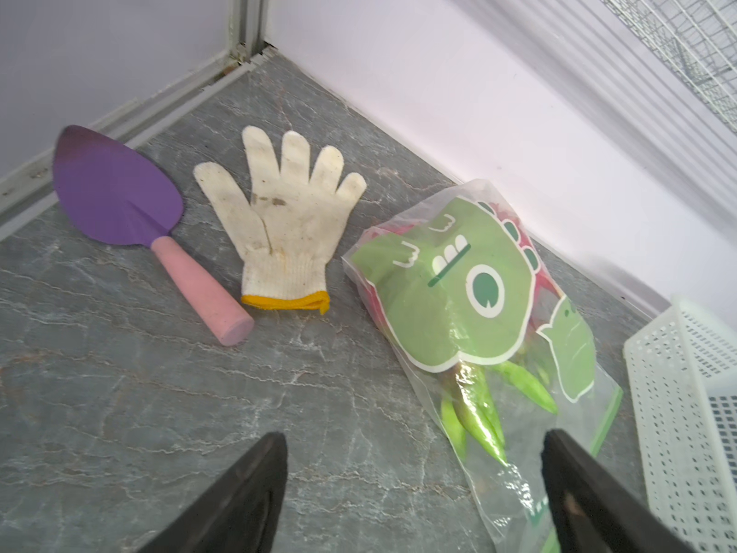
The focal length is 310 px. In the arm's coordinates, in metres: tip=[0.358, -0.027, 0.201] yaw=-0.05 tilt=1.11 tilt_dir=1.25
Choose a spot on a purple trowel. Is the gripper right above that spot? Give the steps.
Purple trowel: at (115, 191)
Spot straight below the gripper: (290, 472)
Offset right in the image ≈ -0.177 m
Offset up in the image ≈ 0.179 m
Image right, in the arm's axes = (cos(yaw), sin(yaw)) = (cos(-0.05), sin(-0.05)) = (0.999, -0.050)
Image up, in the arm's axes = (-sin(yaw), cos(yaw)) = (0.050, 0.999)
Move = offset right × image right + offset up × image up = -0.177 × (0.999, -0.050) + 0.179 × (0.050, 0.999) = (-0.168, 0.188) m
Target = tip + move = (0.358, -0.027) + (-0.168, 0.188) = (0.190, 0.161) m
Length of the move = √((-0.168)² + 0.188²) = 0.252 m
Lined up (within 0.02 m)? 0.252 ≥ 0.02, so no
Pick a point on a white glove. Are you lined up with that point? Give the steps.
White glove: at (288, 225)
Spot straight below the gripper: (290, 472)
Offset right in the image ≈ -0.045 m
Offset up in the image ≈ 0.198 m
Image right, in the arm's axes = (cos(yaw), sin(yaw)) = (cos(-0.05), sin(-0.05)) = (0.999, -0.050)
Image up, in the arm's axes = (-sin(yaw), cos(yaw)) = (0.050, 0.999)
Move = offset right × image right + offset up × image up = -0.045 × (0.999, -0.050) + 0.198 × (0.050, 0.999) = (-0.035, 0.200) m
Target = tip + move = (0.358, -0.027) + (-0.035, 0.200) = (0.323, 0.173) m
Length of the move = √((-0.035)² + 0.200²) = 0.203 m
Lined up (within 0.02 m)? 0.203 ≥ 0.02, so no
